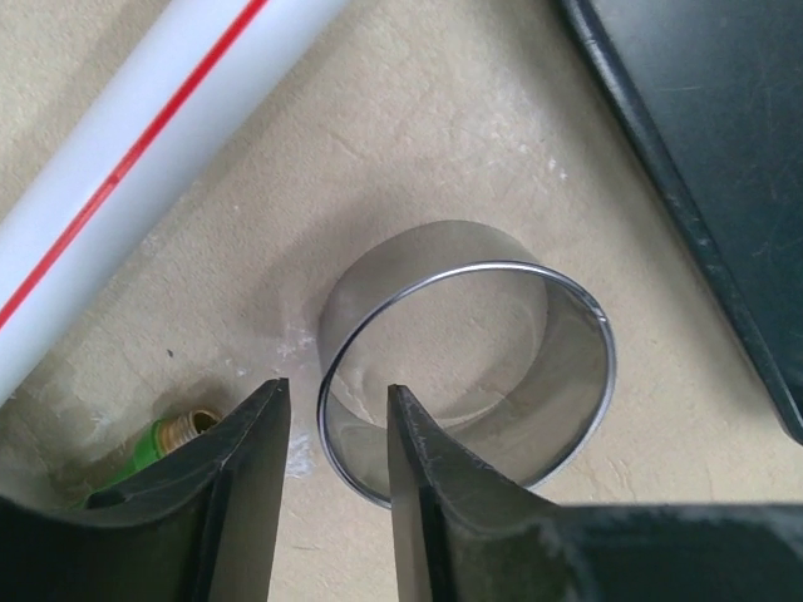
Which way is the black tray at (747, 80) from the gripper, left or right?
=> Right
How far does the arm still need to advance before the fingertips are even with the black tray at (747, 80)?
=> 6.4 cm
